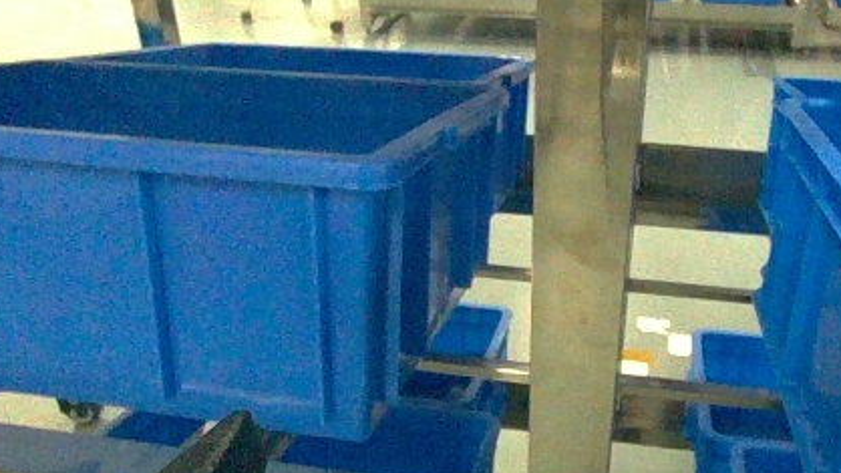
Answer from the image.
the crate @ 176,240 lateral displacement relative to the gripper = 21 cm left.
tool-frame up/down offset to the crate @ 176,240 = 15 cm down.
